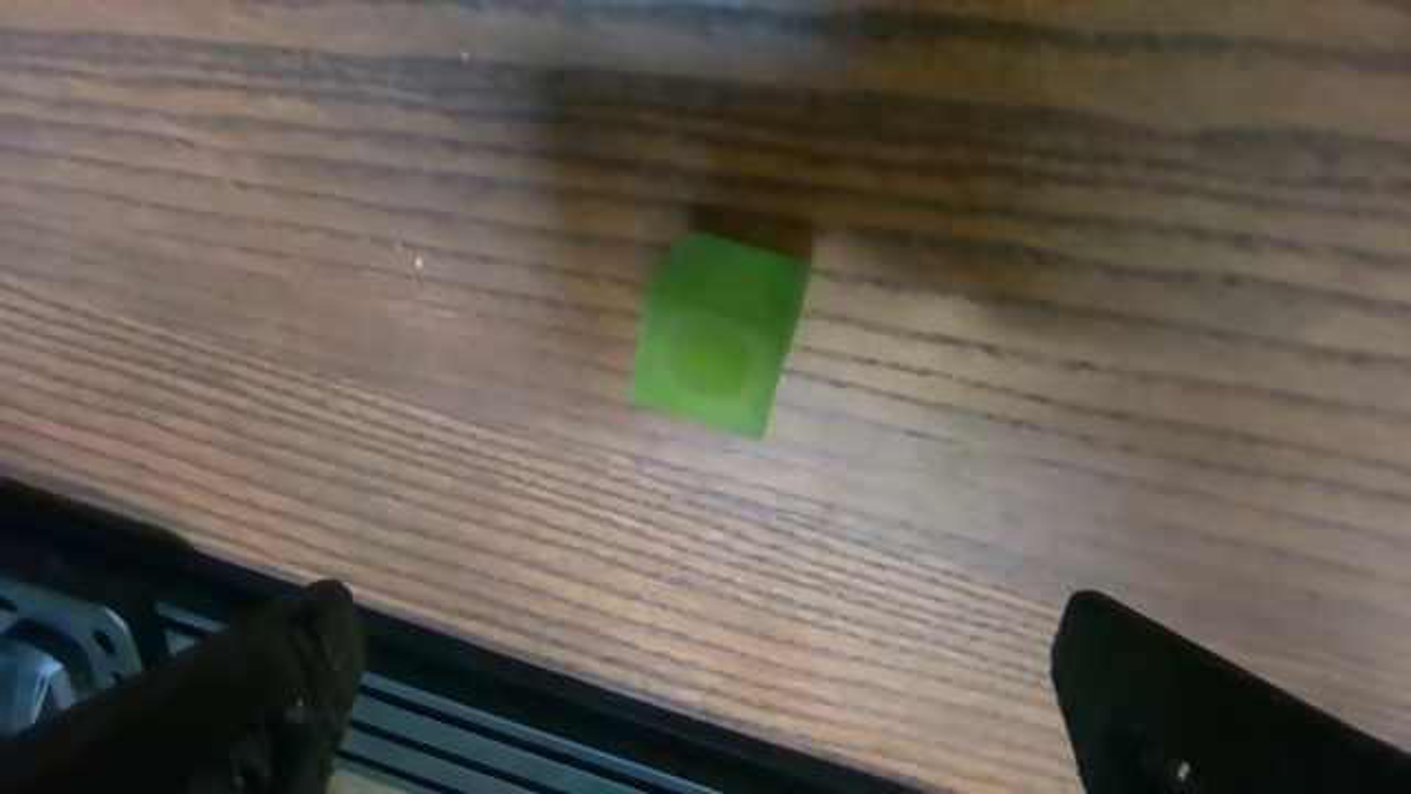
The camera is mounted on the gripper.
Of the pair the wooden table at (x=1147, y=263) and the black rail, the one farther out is the black rail.
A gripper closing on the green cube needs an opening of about 25 millimeters.
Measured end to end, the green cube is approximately 35 millimeters.
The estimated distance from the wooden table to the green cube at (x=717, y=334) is 77 millimeters.
